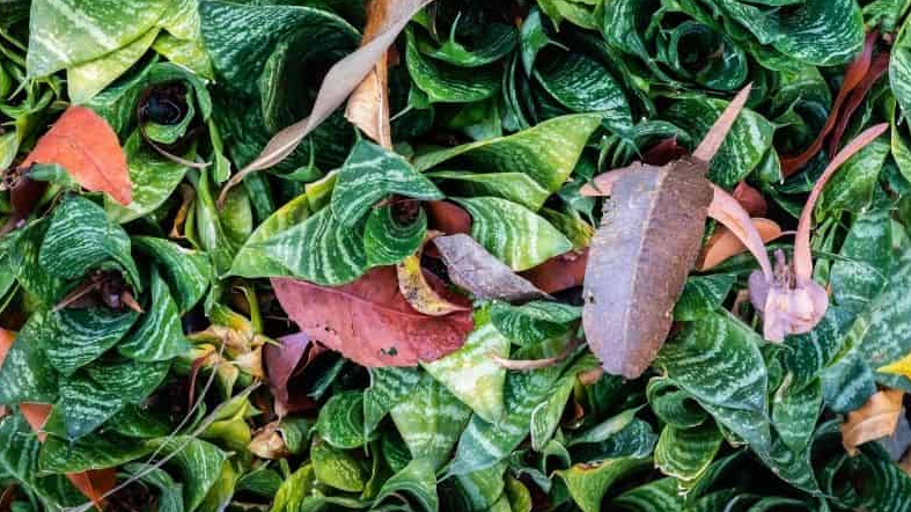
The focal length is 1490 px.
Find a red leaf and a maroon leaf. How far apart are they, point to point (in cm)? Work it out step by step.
Red leaf: pixel (372, 320), depth ≈ 67.6 cm
Maroon leaf: pixel (644, 261), depth ≈ 64.8 cm
Offset across the image ≈ 12.5 cm
Depth offset = 67.6 - 64.8 = 2.8 cm
Total distance = sqrt(offset across the image^2 + depth offset^2) = sqrt(12.5^2 + 2.8^2) = 12.8 cm
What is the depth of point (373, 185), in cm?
64.5
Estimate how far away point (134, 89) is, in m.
0.68
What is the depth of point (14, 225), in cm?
69.3
